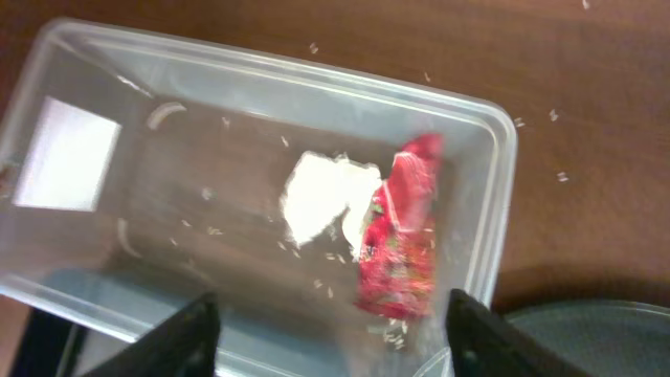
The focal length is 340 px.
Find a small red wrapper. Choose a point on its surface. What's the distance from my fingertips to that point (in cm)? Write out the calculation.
Where the fingertips would meet: pixel (332, 310), depth ≈ 9.5 cm
Small red wrapper: pixel (403, 246), depth ≈ 28.4 cm
Forward = object depth - fingertip depth = 28.4 - 9.5 = 18.9 cm
Right of the fingertips ≈ 5.8 cm
Down from the fingertips ≈ 1.4 cm
Total distance = sqrt(forward^2 + right^2 + down^2) = sqrt(18.9^2 + 5.8^2 + 1.4^2) = 19.8 cm
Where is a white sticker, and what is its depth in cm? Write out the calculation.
Pixel: (68, 165)
Edges: (52, 208), (84, 110)
Apparent size = sqrt((84 - 52)^2 + (208 - 110)^2) = 103 px
Actual size ≈ 8.0 cm
Depth = focal length * actual size / apparent size = 340 * 8.0 / 103 = 26.4 cm
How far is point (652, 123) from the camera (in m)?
0.271
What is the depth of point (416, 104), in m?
0.205
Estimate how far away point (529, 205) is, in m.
0.277
